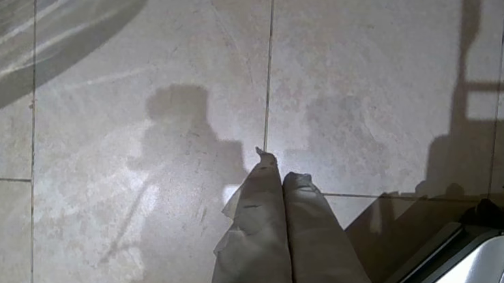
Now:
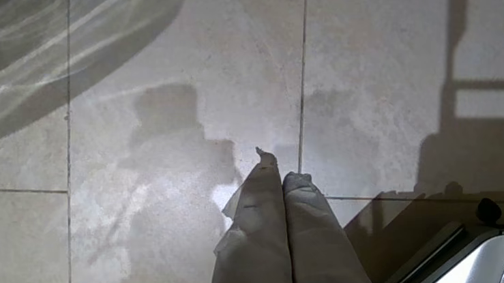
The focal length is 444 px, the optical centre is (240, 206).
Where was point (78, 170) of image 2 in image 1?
[42, 159]
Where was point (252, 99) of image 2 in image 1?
[217, 92]
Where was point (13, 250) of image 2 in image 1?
out of view
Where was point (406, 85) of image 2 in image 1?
[372, 81]
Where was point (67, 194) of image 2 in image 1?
[30, 182]
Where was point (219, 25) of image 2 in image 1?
[186, 17]
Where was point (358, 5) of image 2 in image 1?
[325, 0]
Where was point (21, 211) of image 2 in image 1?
out of view
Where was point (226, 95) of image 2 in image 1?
[191, 87]
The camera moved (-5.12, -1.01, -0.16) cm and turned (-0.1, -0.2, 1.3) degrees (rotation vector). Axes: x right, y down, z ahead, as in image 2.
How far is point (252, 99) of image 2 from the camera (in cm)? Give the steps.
In image 1: (217, 92)
Lens distortion: small
With the camera's turn undone = (217, 92) rotated by (0.1, 0.2, -1.3) degrees = (216, 92)
Parallax in x = 216 - 252 = -36 px
Pixels from centre = 216 - 240 = -24 px
Depth = (focal length · move right - pixels from centre · move ahead) / parallax = (444 · (-5.12) - (-24) · (-0.16)) / (-36) = (-2273.28 - 3.84) / (-36) = -2277.12 / (-36) = 63.3 cm
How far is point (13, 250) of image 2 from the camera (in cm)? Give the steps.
In image 1: out of view, so can't triangulate
Depth ≈ 65.3 cm
